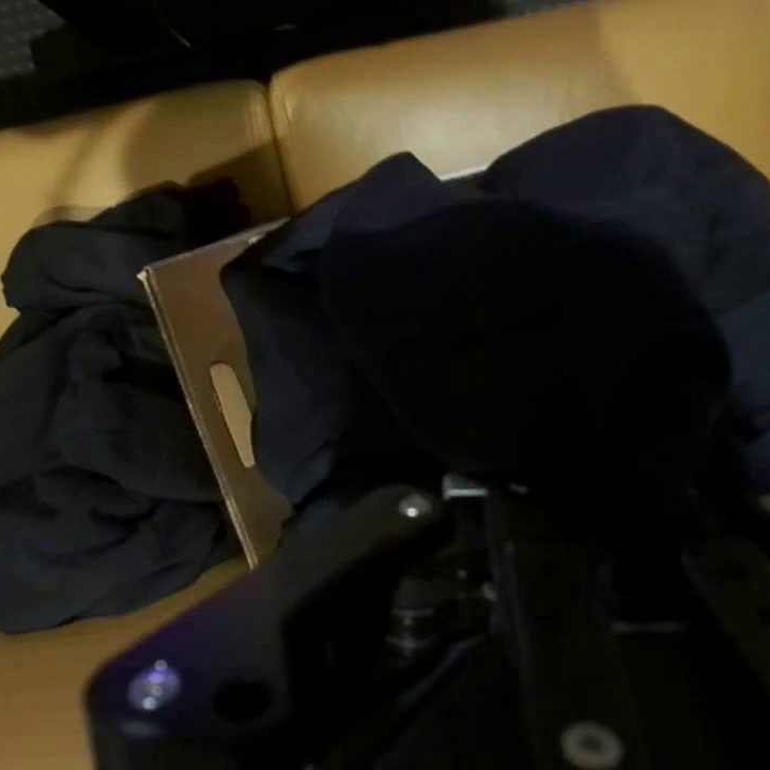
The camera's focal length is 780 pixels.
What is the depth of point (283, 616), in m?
0.10
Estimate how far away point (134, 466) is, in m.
0.73
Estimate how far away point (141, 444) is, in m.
0.73
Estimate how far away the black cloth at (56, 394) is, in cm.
77.0
